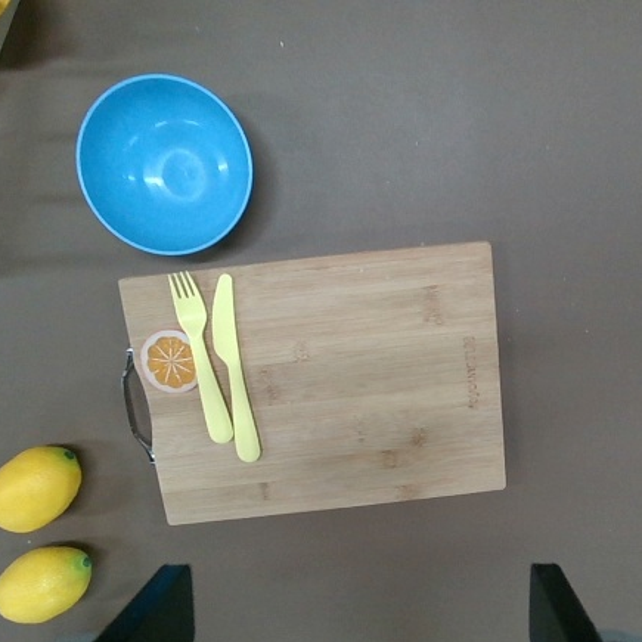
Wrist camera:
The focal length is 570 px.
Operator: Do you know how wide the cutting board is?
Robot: Edge to edge, the cutting board spans 32.2 centimetres.
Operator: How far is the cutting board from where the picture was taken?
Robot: From the lens, the cutting board is about 52.9 centimetres away.
